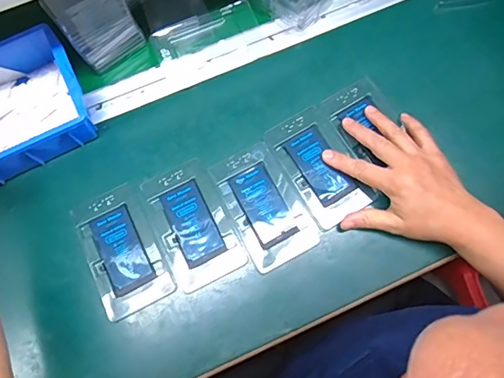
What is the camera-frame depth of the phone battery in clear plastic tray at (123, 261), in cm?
47.5
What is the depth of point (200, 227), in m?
0.478
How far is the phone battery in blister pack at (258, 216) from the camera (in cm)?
48.6
